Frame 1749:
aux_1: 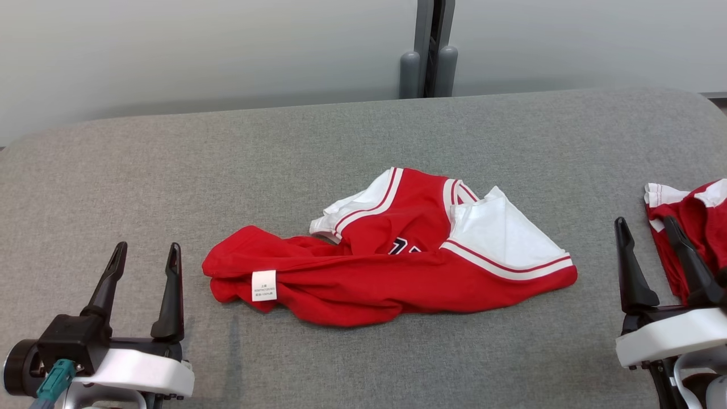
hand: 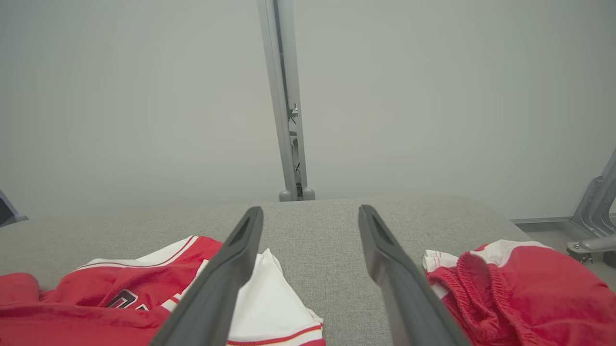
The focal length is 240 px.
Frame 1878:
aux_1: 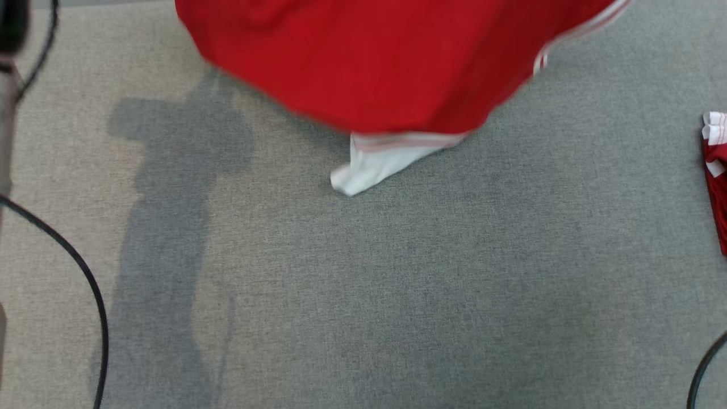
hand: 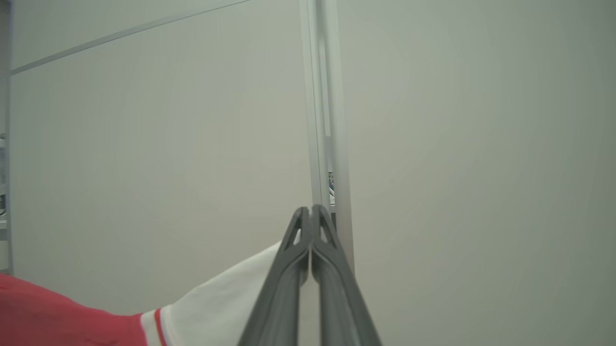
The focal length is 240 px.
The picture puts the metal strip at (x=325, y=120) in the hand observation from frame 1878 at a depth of 47.5 cm.
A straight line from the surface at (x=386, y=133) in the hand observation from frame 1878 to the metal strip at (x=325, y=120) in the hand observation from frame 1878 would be 12.2 cm long.
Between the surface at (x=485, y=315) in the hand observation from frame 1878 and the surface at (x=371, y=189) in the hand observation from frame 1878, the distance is 29.3 cm.
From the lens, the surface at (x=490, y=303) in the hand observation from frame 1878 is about 39.6 cm away.
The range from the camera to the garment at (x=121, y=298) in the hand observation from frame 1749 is 23.5 cm.
